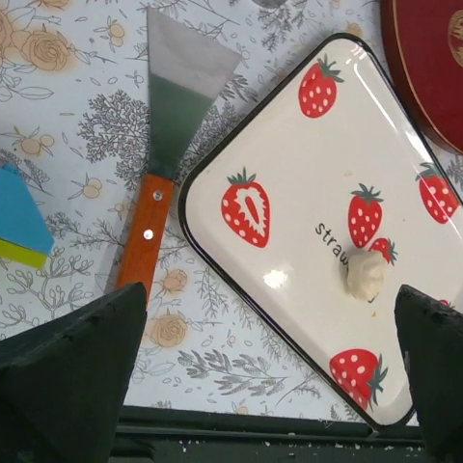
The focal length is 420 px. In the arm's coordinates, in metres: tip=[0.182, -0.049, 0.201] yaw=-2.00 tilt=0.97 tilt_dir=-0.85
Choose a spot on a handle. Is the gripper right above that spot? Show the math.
Handle: pixel (142, 250)
Spot straight below the gripper: (146, 256)
Gap right in the picture ~ -0.002 m
Gap up in the picture ~ 0.005 m
Picture right, in the arm's axes = (cos(yaw), sin(yaw)) = (cos(-2.00), sin(-2.00)) = (-0.416, -0.909)
Picture up, in the arm's axes = (-sin(yaw), cos(yaw)) = (0.909, -0.416)
Move = gap right * picture right + gap up * picture up = -0.002 * (-0.416, -0.909) + 0.005 * (0.909, -0.416) = (0.005, 0.000) m
New position = tip + move = (0.182, -0.049) + (0.005, 0.000) = (0.187, -0.049) m
Distance to move = sqrt(0.005**2 + 0.000**2) = 0.005 m
Lined up (within 0.02 m)? 0.005 < 0.02, so yes
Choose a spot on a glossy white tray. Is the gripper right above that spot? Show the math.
Glossy white tray: pixel (326, 144)
Spot straight below the gripper: (146, 256)
Gap right in the picture ~ 0.175 m
Gap up in the picture ~ 0.101 m
Picture right, in the arm's axes = (cos(yaw), sin(yaw)) = (cos(-2.00), sin(-2.00)) = (-0.416, -0.909)
Picture up, in the arm's axes = (-sin(yaw), cos(yaw)) = (0.909, -0.416)
Move = gap right * picture right + gap up * picture up = 0.175 * (-0.416, -0.909) + 0.101 * (0.909, -0.416) = (0.019, -0.201) m
New position = tip + move = (0.182, -0.049) + (0.019, -0.201) = (0.201, -0.250) m
Distance to move = sqrt(0.019**2 + (-0.201)**2) = 0.202 m
Lined up (within 0.02 m)? 0.202 >= 0.02, so no
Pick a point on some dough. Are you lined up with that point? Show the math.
Dough: pixel (366, 264)
Spot straight below the gripper: (146, 256)
Gap right in the picture ~ 0.203 m
Gap up in the picture ~ -0.014 m
Picture right, in the arm's axes = (cos(yaw), sin(yaw)) = (cos(-2.00), sin(-2.00)) = (-0.416, -0.909)
Picture up, in the arm's axes = (-sin(yaw), cos(yaw)) = (0.909, -0.416)
Move = gap right * picture right + gap up * picture up = 0.203 * (-0.416, -0.909) + (-0.014) * (0.909, -0.416) = (-0.097, -0.179) m
New position = tip + move = (0.182, -0.049) + (-0.097, -0.179) = (0.085, -0.228) m
Distance to move = sqrt((-0.097)**2 + (-0.179)**2) = 0.204 m
Lined up (within 0.02 m)? 0.204 >= 0.02, so no
